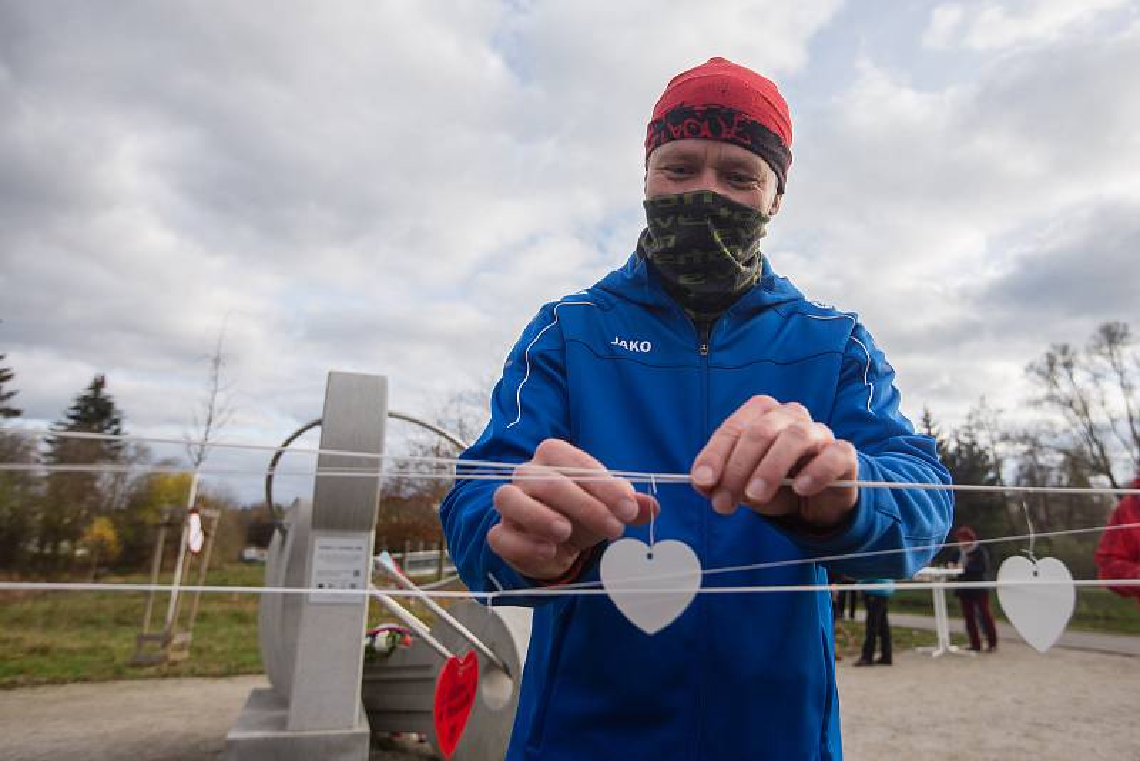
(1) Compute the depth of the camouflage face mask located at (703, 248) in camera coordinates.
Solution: 116.2cm.
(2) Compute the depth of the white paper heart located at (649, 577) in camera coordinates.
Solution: 78.0cm.
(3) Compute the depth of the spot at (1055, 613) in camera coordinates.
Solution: 96.3cm.
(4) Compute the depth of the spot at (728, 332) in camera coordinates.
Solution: 114.5cm.
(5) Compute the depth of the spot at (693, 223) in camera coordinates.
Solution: 115.4cm.
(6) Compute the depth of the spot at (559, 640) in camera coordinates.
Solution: 100.7cm.
